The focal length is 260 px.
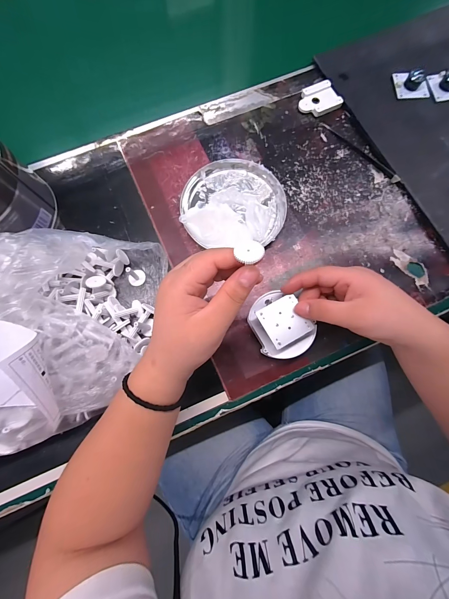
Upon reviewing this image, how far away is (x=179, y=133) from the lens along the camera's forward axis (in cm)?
35.1

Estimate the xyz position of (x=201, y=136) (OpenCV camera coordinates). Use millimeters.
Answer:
(-31, -224, 351)

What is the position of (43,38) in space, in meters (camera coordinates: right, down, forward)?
(-0.349, -0.504, 0.493)

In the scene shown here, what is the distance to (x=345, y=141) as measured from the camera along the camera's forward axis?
346 mm

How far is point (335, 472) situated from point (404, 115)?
454 millimetres

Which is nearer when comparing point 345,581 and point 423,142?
point 345,581

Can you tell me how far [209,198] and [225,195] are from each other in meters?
0.02

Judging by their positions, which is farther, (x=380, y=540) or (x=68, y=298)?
(x=68, y=298)

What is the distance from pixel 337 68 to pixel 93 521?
59.4cm

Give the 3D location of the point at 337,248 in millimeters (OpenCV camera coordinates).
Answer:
(138, -63, 314)

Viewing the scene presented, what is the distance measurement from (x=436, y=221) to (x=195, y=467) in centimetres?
48.4

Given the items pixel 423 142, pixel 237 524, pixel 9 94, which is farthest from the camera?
pixel 9 94

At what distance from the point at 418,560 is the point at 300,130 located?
1.479ft

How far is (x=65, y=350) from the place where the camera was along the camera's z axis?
0.817 feet

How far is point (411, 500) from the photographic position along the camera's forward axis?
21.6cm

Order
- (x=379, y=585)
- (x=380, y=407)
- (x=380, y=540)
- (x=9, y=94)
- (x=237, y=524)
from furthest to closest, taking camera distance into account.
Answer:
(x=9, y=94)
(x=380, y=407)
(x=237, y=524)
(x=380, y=540)
(x=379, y=585)

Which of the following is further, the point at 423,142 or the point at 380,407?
the point at 380,407

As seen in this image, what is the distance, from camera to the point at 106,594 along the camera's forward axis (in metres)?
0.19

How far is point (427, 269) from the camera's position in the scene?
12.00 inches

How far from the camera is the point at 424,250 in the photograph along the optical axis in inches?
12.30

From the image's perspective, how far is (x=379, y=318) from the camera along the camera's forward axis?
0.697 feet

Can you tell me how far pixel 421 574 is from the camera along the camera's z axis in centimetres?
17.2

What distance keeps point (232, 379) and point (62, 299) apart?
0.20 m
